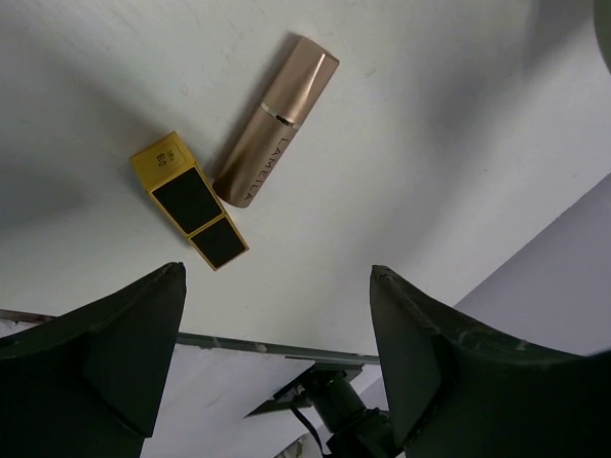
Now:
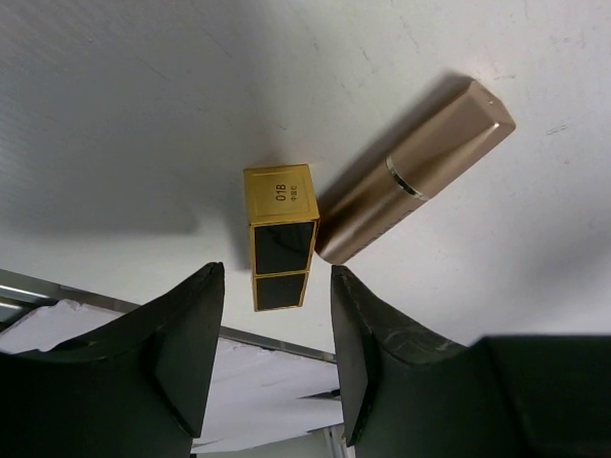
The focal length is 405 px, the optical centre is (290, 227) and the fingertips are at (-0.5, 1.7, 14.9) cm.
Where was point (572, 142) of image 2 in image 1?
[384, 82]
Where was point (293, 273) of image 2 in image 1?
[215, 221]
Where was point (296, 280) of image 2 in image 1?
[224, 227]
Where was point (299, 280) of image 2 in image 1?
[226, 226]
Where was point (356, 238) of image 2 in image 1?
[249, 176]
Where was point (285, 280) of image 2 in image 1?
[215, 231]
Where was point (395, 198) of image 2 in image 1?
[271, 129]
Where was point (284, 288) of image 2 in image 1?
[220, 238]
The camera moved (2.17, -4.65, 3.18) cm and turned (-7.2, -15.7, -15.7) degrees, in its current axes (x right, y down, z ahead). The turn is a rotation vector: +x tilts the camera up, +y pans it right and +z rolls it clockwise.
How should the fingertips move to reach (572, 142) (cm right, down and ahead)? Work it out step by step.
In image 1: (384, 82)
Lens distortion: small
With the camera's turn undone = (384, 82) rotated by (7.2, 15.7, 15.7) degrees = (573, 53)
Shift in y = 53 - 142 = -89 px
Pixels from centre = 53 - 227 = -174 px
Depth = (focal length × move down - pixels from centre × move ahead) / shift = (405 × (-4.65) - (-174) × 3.18) / (-89) = (-1883.25 - (-553.32)) / (-89) = -1329.93 / (-89) = 14.9 cm
Right of the camera ≈ 10.6 cm
Down from the camera ≈ -3.2 cm
From the fingertips = (right, down, depth) - fingertips = (10.6, -3.2, 14.9) - (-0.5, 1.7, 14.9) = (11.1, -4.9, 0.0) cm
Is that point where the fingertips would close? no
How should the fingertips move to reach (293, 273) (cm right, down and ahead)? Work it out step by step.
In image 1: (215, 221)
Lens distortion: small
With the camera's turn undone = (215, 221) rotated by (7.2, 15.7, 15.7) degrees = (337, 165)
Shift in y = 165 - 273 = -108 px
Pixels from centre = 165 - 227 = -62 px
Depth = (focal length × move down - pixels from centre × move ahead) / shift = (405 × (-4.65) - (-62) × 3.18) / (-108) = (-1883.25 - (-197.16)) / (-108) = -1686.09 / (-108) = 15.6 cm
Right of the camera = (x - centre x) × depth / focal length = (293 - 290) × 15.6 / 405 = 0.1 cm
Down from the camera = (y - centre y) × depth / focal length = (273 - 227) × 15.6 / 405 = 1.8 cm
From the fingertips = (right, down, depth) - fingertips = (0.1, 1.8, 15.6) - (-0.5, 1.7, 14.9) = (0.6, 0.1, 0.7) cm
Is that point where the fingertips would close? yes
